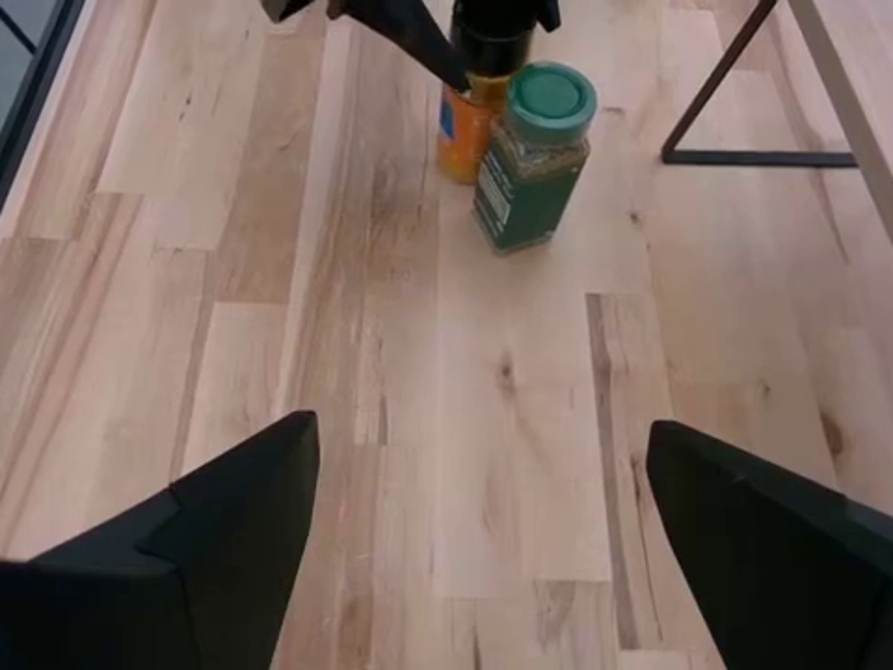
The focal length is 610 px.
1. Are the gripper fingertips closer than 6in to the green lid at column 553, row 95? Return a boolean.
False
